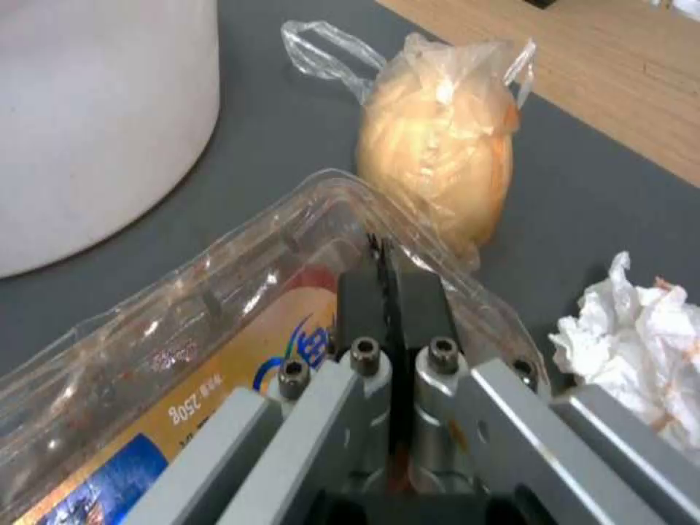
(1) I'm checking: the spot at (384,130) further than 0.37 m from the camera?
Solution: nope
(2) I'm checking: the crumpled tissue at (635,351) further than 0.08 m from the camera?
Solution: yep
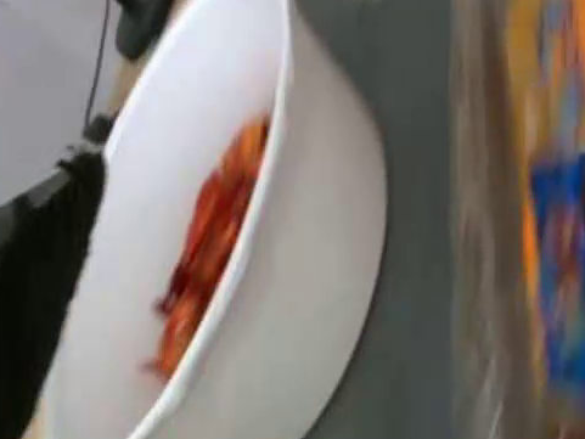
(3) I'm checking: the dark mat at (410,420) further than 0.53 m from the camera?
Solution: nope
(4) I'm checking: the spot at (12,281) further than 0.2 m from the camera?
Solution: nope
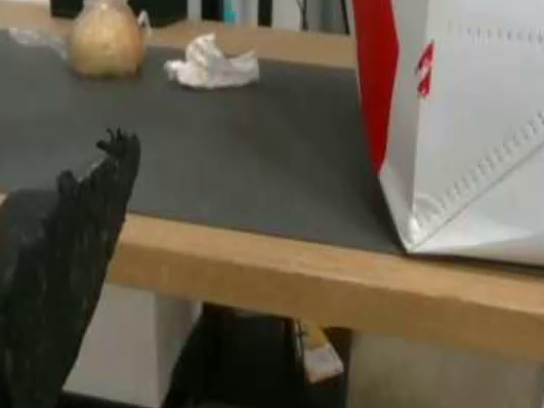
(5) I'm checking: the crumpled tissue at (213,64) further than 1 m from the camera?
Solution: nope
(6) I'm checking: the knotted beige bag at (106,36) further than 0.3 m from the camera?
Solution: yep
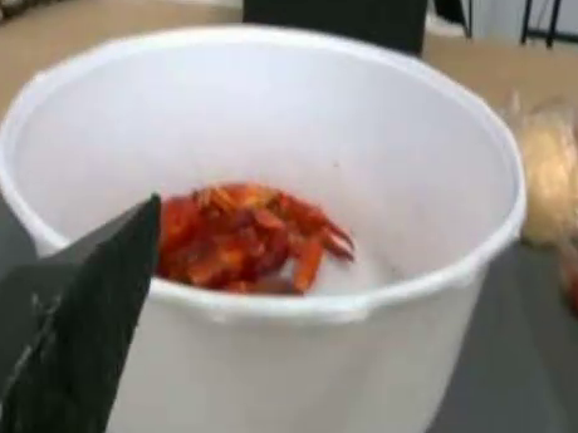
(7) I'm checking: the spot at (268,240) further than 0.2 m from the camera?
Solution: yep
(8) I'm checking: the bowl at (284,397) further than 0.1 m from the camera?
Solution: yep
